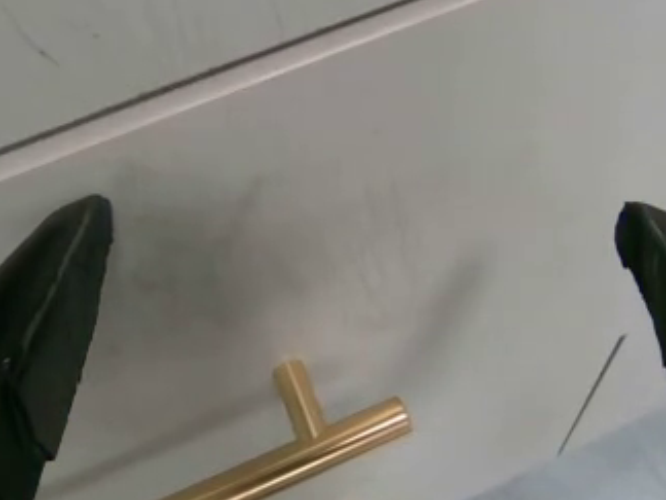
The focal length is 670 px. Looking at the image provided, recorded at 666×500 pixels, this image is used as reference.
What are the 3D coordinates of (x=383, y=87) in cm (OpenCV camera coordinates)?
(1.6, -5.1, 21.0)

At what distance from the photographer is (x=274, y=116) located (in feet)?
0.659

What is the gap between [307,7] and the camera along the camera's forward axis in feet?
0.601

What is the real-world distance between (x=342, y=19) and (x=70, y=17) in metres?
0.073

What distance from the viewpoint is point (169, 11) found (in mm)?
168

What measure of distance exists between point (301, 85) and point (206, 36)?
0.033 metres

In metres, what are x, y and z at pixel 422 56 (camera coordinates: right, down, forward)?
(0.028, -0.060, 0.206)

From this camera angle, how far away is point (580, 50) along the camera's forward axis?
225 mm

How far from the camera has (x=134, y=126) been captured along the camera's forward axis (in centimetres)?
18.6

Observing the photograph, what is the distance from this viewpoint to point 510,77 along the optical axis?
0.224m

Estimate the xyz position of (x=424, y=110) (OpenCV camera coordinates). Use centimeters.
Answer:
(3.0, -4.6, 22.2)

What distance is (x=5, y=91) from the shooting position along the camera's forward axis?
0.165 meters

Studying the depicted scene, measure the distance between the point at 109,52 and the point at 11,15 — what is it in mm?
25

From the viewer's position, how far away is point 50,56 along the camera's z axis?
163mm

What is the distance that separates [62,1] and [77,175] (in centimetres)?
4.8

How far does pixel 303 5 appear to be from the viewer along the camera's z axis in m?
0.182

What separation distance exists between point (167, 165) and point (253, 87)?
0.034 meters
